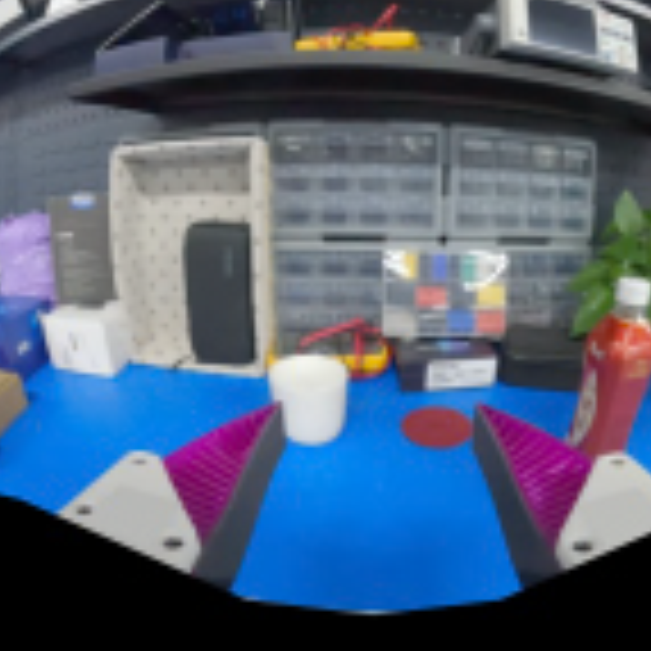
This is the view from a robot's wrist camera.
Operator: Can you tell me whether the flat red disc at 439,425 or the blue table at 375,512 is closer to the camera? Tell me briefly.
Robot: Going with the blue table.
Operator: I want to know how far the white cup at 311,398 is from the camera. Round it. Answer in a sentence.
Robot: Its depth is about 41cm.
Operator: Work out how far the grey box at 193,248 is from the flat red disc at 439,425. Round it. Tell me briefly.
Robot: Looks like 41cm.
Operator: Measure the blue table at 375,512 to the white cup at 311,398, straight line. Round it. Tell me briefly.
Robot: 13cm or so.
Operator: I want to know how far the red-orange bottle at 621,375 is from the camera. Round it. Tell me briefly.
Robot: Somewhere near 24cm.
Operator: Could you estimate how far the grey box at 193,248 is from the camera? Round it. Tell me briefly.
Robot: About 55cm from the camera.
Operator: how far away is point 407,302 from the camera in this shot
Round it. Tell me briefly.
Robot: 59cm or so.
